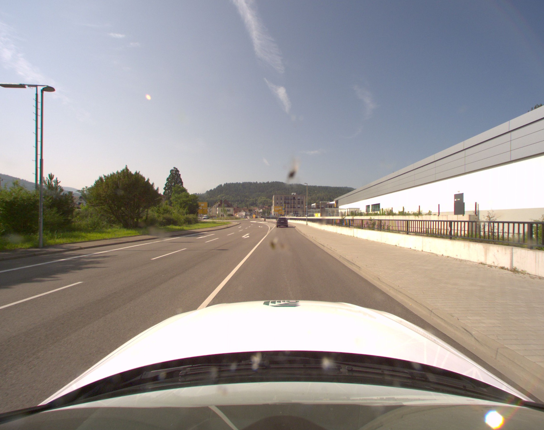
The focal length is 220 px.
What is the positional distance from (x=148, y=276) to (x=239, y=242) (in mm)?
8255

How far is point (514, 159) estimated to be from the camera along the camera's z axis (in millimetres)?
15631

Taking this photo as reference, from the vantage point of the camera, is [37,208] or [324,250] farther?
[37,208]

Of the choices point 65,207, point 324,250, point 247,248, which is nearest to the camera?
point 324,250

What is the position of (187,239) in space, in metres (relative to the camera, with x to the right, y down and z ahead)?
(-6.66, 1.90, 17.57)

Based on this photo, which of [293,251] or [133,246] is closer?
[293,251]

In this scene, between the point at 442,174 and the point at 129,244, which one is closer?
the point at 129,244

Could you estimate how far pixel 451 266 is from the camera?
6106 mm

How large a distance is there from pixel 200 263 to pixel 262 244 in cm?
540

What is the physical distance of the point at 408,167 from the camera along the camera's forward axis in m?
29.9

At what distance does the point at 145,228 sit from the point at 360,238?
2103 cm

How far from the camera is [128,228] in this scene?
2167cm

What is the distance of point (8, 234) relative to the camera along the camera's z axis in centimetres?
1362

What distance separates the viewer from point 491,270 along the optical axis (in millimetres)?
5554

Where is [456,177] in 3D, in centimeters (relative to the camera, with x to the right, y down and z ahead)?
(1835, -371, 2136)

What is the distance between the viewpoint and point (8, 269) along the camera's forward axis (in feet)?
24.5

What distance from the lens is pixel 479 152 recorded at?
726 inches

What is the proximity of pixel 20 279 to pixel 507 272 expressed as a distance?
1273cm

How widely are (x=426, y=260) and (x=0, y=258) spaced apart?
15961mm

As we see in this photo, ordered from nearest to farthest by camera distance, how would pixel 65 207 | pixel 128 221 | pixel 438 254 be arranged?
pixel 438 254
pixel 65 207
pixel 128 221

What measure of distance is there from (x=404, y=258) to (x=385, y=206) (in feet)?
113

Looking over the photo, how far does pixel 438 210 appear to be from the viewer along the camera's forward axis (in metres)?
24.1

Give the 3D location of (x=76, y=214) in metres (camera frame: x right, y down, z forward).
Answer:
(-15.75, -0.02, 18.20)
